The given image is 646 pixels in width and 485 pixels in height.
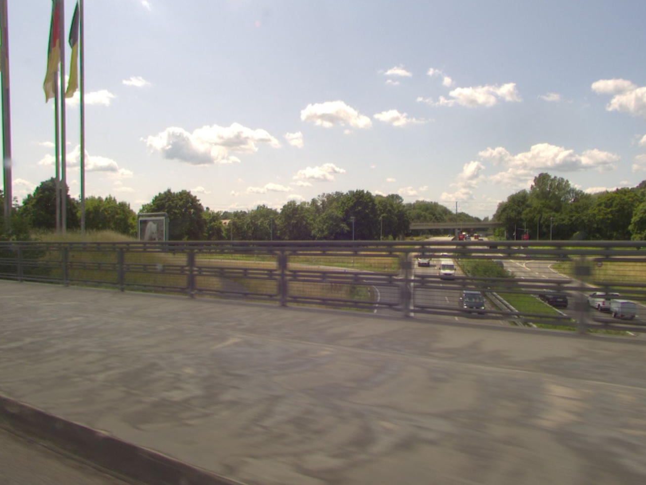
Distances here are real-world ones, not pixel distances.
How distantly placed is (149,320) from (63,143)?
107ft

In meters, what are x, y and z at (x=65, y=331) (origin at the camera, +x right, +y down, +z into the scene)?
(-3.39, 1.13, 6.35)

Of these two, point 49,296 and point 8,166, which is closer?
point 49,296

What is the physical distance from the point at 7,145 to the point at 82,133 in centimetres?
656

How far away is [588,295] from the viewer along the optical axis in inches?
224

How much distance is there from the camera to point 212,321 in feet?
22.5

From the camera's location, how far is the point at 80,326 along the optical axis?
6.66 metres

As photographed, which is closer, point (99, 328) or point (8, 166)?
point (99, 328)

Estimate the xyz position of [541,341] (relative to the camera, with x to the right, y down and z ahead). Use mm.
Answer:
(13939, 6065, 31651)

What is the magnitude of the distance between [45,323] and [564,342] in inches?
1026

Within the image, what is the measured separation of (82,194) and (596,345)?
36189mm

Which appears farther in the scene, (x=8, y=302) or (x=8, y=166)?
(x=8, y=166)

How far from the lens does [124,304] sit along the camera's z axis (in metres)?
8.65

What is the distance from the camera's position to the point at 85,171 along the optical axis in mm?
38159

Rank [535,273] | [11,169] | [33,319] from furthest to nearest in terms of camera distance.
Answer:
1. [11,169]
2. [33,319]
3. [535,273]

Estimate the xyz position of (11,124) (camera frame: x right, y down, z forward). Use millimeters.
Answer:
(-25170, -9143, 38642)

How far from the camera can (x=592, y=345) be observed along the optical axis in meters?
24.5

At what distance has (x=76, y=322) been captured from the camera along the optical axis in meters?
6.95

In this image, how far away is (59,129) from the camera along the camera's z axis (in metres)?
39.7

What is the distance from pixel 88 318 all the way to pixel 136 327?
48.8 inches

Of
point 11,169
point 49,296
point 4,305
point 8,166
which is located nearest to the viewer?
point 4,305

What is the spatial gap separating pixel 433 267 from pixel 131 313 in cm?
474

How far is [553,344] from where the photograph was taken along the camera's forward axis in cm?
3042
